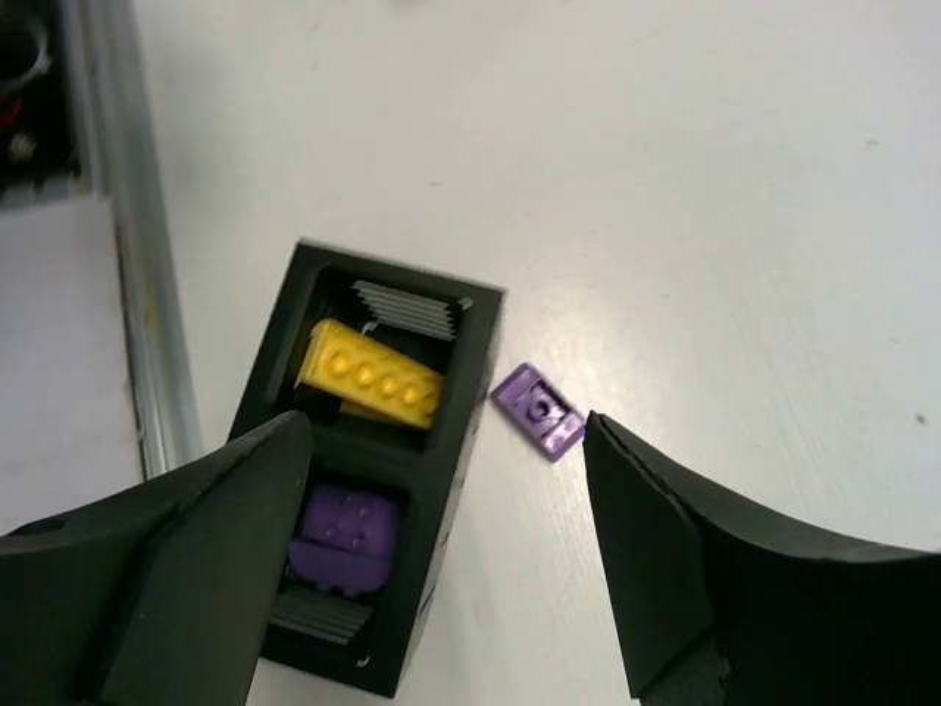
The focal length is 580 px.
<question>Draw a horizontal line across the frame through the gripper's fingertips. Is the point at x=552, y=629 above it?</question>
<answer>No.</answer>
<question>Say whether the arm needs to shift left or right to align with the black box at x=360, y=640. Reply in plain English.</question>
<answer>It's left for the black box at x=360, y=640.</answer>
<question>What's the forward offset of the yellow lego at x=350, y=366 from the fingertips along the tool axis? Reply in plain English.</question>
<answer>Roughly 4 in.</answer>
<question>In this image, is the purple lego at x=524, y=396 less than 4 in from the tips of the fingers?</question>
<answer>no</answer>
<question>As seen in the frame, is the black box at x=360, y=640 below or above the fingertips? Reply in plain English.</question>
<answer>In the frame, the black box at x=360, y=640 is below the fingertips.</answer>
